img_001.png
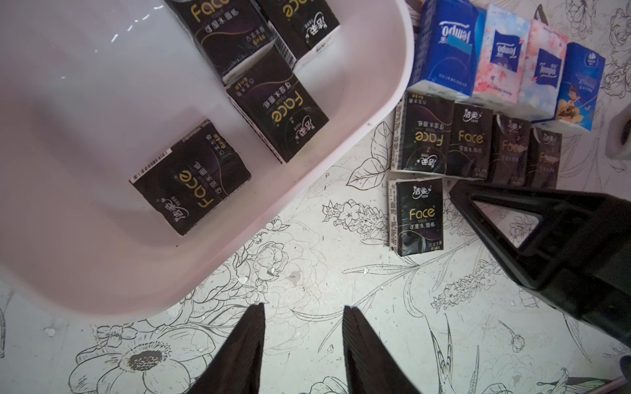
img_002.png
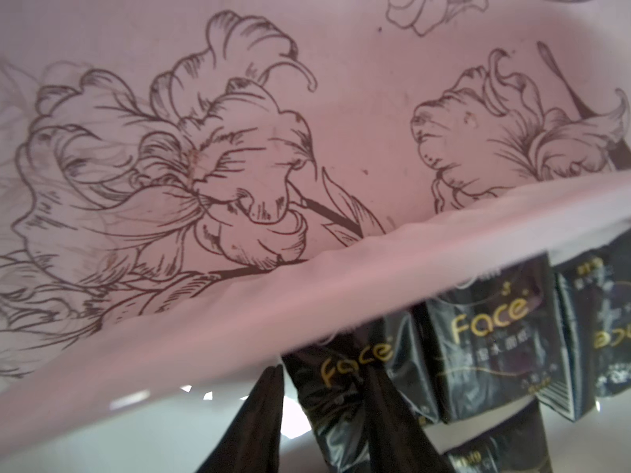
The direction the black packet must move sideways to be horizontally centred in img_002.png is left.
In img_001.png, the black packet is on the left.
